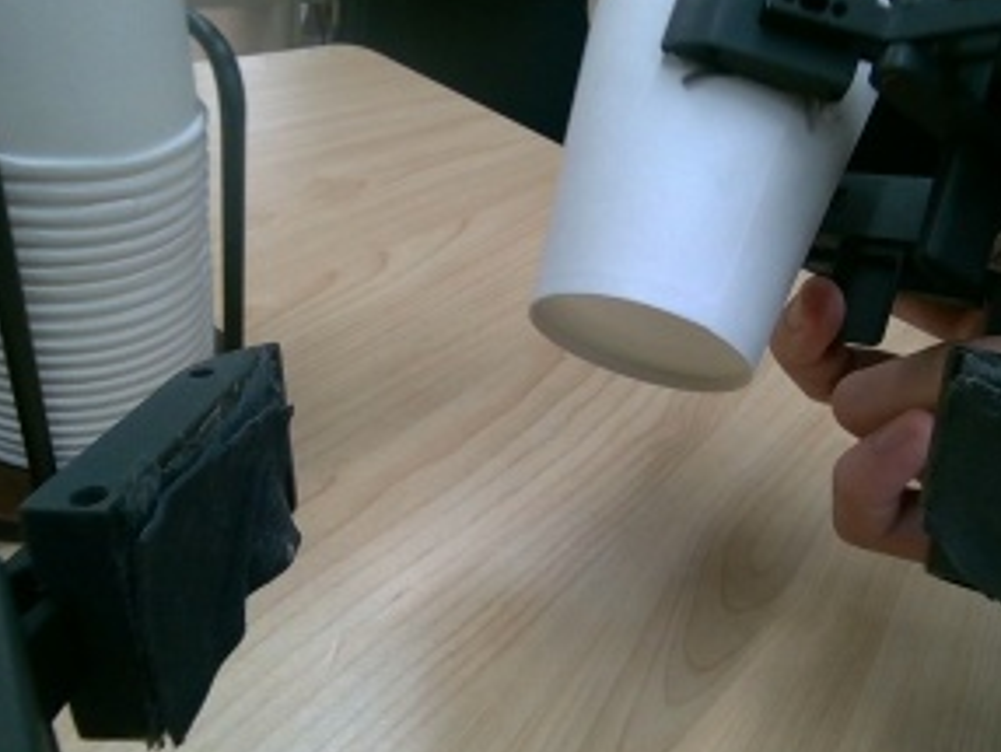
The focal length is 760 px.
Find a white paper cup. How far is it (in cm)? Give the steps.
Location: (705, 155)
Edge pixels: (572, 124), (812, 229)
Apparent size = √((812 − 572)² + (229 − 124)²) = 262 px
Physical size ≈ 5.9 cm
Depth = focal length × physical size ÷ apparent size = 760 × 5.9 ÷ 262 = 17.1 cm
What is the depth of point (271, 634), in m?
0.211
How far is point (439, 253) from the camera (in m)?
0.392
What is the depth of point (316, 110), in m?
0.497
